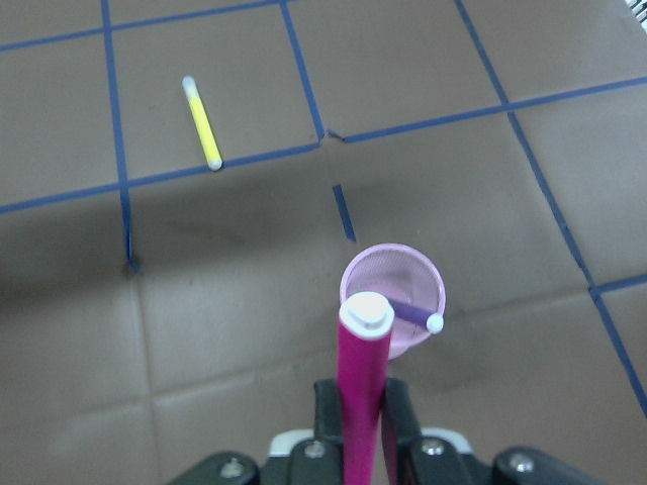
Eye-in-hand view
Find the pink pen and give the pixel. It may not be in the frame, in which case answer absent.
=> (362, 389)
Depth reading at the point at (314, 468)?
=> About 0.106 meters.
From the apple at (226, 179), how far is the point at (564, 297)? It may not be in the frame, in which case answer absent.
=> absent
